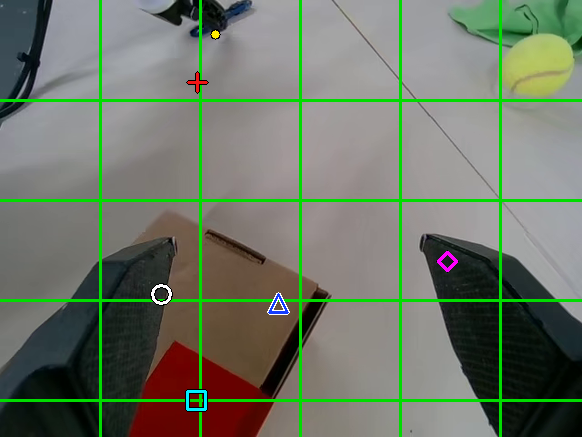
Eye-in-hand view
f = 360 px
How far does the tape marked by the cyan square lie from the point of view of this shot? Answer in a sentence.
It's 0.122 meters away.
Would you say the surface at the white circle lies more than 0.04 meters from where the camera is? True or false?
True
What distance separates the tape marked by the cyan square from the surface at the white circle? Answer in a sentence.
It's about 0.051 meters.
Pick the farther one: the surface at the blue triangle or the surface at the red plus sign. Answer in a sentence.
It would be the surface at the red plus sign.
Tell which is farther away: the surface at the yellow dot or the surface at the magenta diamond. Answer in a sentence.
The surface at the yellow dot is further away.
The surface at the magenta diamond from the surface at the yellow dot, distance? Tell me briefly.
Roughly 0.430 meters.
